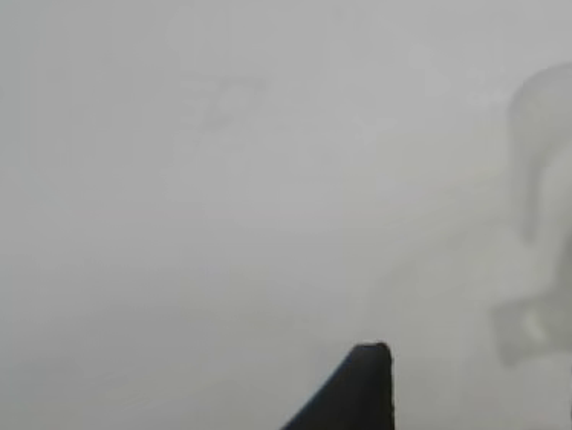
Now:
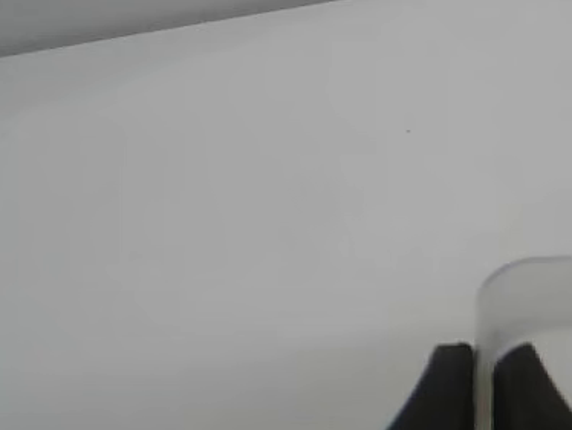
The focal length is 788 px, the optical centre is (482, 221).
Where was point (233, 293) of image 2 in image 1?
[189, 179]
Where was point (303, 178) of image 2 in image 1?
[248, 65]
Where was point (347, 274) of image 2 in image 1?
[311, 154]
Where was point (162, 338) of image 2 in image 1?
[119, 228]
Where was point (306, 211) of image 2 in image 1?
[257, 97]
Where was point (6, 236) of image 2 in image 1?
out of view
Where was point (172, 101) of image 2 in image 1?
out of view
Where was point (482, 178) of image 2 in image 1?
[438, 57]
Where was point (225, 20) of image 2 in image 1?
out of view
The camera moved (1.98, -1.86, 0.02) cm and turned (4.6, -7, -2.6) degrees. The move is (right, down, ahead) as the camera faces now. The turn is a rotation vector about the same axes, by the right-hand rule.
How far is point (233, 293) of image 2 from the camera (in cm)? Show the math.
Same point in image 1: (189, 179)
Lens distortion: small
Without the rotation = (189, 179) rotated by (-4.6, 7, 2.6) degrees = (295, 232)
Parallax in x = 295 - 233 = 62 px
Pixels from centre = 295 - 482 = -187 px
Depth = (focal length * move right - pixels from centre * move ahead) / parallax = (788 * 1.98 - (-187) * 0.02) / 62 = (1560.24 - (-3.74)) / 62 = 1563.98 / 62 = 25.2 cm
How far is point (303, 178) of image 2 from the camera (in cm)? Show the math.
Same point in image 1: (248, 65)
Lens distortion: small
Without the rotation = (248, 65) rotated by (-4.6, 7, 2.6) degrees = (357, 125)
Parallax in x = 357 - 303 = 54 px
Pixels from centre = 357 - 482 = -125 px
Depth = (focal length * move right - pixels from centre * move ahead) / parallax = (788 * 1.98 - (-125) * 0.02) / 54 = (1560.24 - (-2.5)) / 54 = 1562.74 / 54 = 28.9 cm
